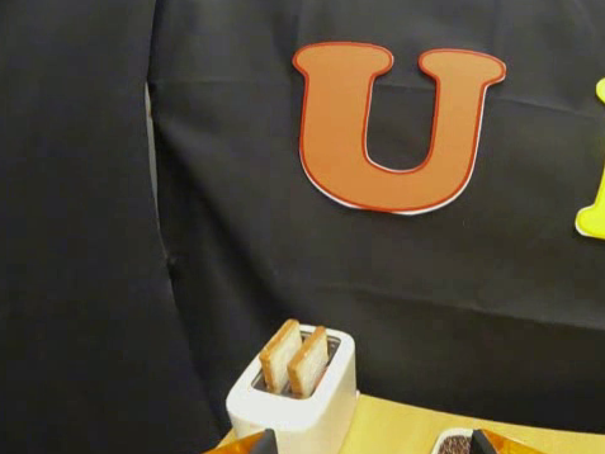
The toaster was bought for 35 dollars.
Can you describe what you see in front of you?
I see a white toaster holding two slices of bread on a light wooden surface, with a black cloth behind it bearing a large orange letter U and part of a yellow shape.
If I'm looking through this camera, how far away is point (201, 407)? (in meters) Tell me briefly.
Roughly 0.845 m.
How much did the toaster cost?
The toaster cost 35 dollars.
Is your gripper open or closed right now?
My gripper looks open, with its two orange-tipped fingers spread well apart.
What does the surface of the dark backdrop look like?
It is plain black fabric with visible creases and folds.
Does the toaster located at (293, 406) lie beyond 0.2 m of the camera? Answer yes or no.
Yes.
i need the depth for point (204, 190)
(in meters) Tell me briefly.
The camera is 0.684 m from point (204, 190).
